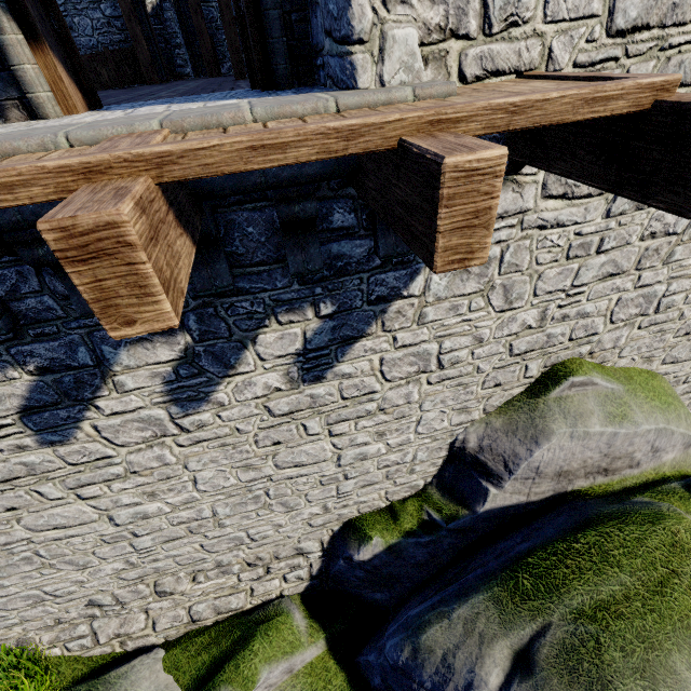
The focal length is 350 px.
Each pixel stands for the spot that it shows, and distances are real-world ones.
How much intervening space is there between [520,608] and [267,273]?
18.4ft

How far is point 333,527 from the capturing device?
23.5 ft

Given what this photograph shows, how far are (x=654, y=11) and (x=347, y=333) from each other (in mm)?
3812

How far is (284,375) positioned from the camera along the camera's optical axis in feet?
14.0

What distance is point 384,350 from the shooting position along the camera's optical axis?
4.42 meters

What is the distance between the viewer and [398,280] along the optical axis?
12.5 feet

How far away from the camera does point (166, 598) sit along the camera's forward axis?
700cm

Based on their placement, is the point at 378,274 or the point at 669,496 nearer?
the point at 378,274

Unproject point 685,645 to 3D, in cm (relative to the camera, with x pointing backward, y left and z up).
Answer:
(-424, -417, -368)

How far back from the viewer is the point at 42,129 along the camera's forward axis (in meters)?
2.25

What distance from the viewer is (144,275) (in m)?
1.37

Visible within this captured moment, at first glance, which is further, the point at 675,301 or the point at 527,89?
the point at 675,301

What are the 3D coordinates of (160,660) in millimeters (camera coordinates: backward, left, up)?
(-7078, 3793, -6448)

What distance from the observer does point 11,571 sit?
17.7 ft

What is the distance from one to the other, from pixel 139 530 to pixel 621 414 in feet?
25.8

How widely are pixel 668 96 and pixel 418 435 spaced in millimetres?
4876

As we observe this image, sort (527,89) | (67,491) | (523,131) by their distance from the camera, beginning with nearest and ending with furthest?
(527,89) → (523,131) → (67,491)

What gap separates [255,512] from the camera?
6.06 meters

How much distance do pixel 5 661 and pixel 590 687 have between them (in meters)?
10.2

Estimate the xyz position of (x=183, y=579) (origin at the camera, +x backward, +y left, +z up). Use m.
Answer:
(-6.84, 3.22, -4.62)

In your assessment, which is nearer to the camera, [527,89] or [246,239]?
[527,89]

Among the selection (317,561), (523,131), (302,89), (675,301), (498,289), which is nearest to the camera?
(523,131)

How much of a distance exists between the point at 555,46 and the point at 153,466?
20.5 feet
